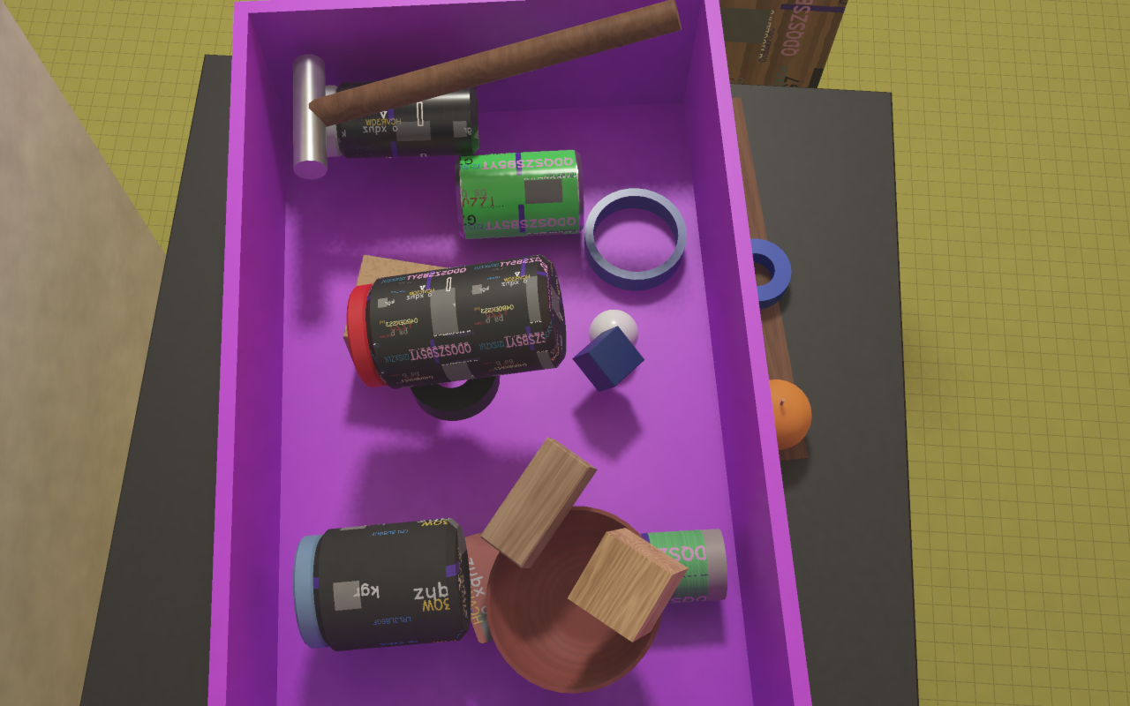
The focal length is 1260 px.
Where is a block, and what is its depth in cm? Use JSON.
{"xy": [608, 359], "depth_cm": 103.3}
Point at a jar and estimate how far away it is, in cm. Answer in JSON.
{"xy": [383, 585], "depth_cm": 89.4}
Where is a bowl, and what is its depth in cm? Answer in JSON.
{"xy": [553, 621], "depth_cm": 97.3}
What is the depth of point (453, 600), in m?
0.895
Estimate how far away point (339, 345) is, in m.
1.111
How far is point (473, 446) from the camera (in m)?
1.078
